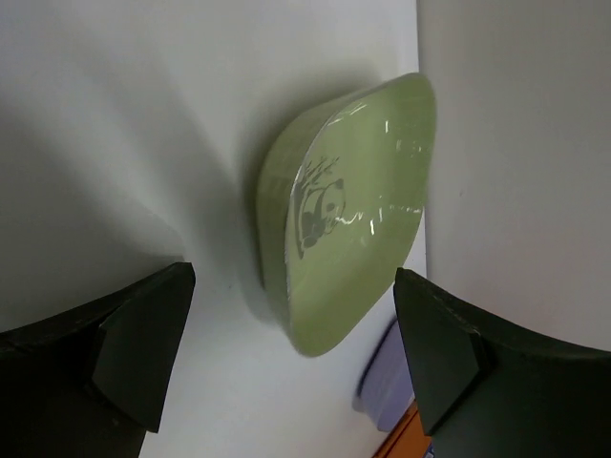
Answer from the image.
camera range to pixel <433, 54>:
256 mm
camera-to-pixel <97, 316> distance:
90 mm
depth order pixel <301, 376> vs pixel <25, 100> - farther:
Pixel <301, 376>
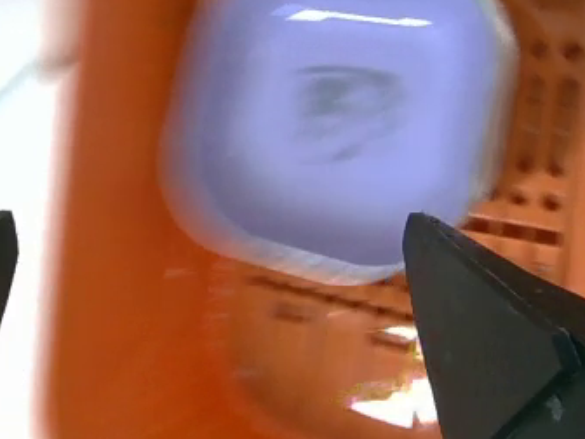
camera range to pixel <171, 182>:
382 mm
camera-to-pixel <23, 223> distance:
553 mm
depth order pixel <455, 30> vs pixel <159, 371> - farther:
Pixel <159, 371>
